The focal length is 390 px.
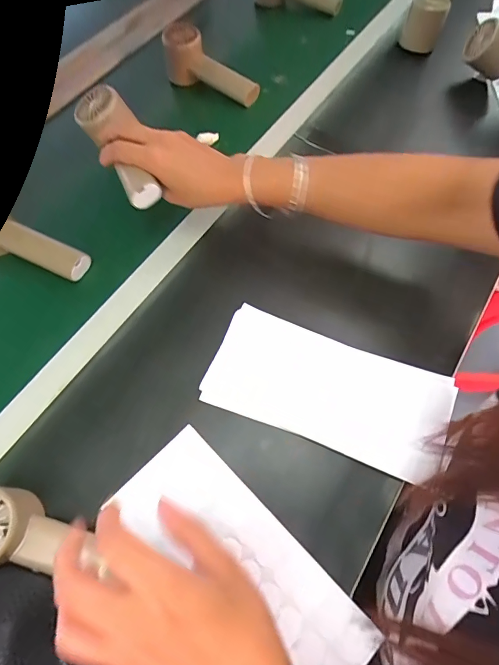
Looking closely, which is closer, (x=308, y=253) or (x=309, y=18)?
(x=308, y=253)

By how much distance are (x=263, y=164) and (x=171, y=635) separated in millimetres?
376

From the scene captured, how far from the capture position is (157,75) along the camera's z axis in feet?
1.965

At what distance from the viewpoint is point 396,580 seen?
29.1cm

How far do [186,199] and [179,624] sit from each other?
0.356 m

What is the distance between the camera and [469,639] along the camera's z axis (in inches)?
7.73

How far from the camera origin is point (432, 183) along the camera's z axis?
12.78 inches

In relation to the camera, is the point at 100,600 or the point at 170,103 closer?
the point at 100,600

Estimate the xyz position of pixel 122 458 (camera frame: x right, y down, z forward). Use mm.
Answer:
(-118, 117, 363)

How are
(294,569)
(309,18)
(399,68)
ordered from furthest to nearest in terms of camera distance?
1. (309,18)
2. (399,68)
3. (294,569)

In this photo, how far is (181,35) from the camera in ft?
1.783

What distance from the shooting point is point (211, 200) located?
401mm

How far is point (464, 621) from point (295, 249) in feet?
1.205

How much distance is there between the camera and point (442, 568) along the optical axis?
230 millimetres

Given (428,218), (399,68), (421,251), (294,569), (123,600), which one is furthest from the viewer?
(399,68)

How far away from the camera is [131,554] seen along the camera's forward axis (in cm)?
21.4

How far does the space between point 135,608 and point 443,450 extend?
20.3 cm

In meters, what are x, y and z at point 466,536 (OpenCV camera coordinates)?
(0.129, 0.122, 0.234)

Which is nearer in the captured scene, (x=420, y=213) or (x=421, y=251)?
(x=420, y=213)

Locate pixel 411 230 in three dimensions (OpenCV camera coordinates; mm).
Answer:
(151, -95, 365)

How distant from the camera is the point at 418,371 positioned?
0.376 m

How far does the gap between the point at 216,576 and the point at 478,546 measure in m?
0.152

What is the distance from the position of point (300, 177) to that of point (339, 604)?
35.5 centimetres
